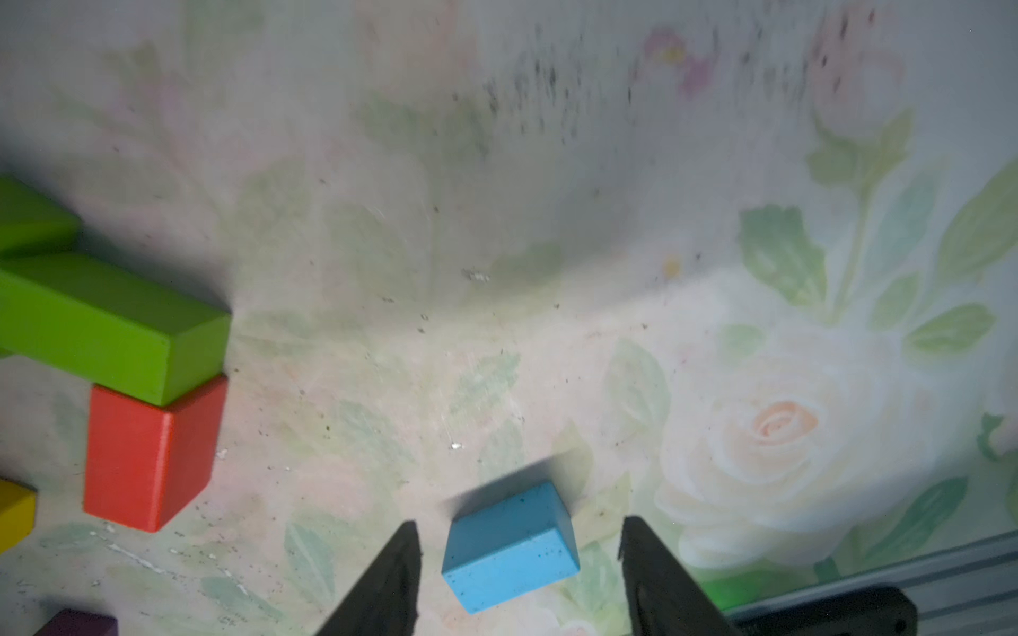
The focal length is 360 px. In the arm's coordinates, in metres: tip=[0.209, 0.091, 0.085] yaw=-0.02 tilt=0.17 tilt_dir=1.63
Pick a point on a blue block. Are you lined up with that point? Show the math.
Blue block: at (509, 545)
Going straight down, the gripper lands at: (515, 392)
Gap right in the image ≈ -0.002 m
Gap up in the image ≈ -0.055 m
Image right, in the arm's axes = (cos(yaw), sin(yaw)) = (cos(-0.02), sin(-0.02)) = (1.000, -0.020)
Image up, in the arm's axes = (-sin(yaw), cos(yaw)) = (0.020, 1.000)
Move = gap right * image right + gap up * image up = -0.002 * (1.000, -0.020) + (-0.055) * (0.020, 1.000) = (-0.003, -0.055) m
Goal = tip + move = (0.209, 0.091) + (-0.003, -0.055) = (0.206, 0.036) m
Distance to move = sqrt((-0.003)^2 + (-0.055)^2) = 0.055 m
Lined up (within 0.02 m)? 0.055 >= 0.02, so no
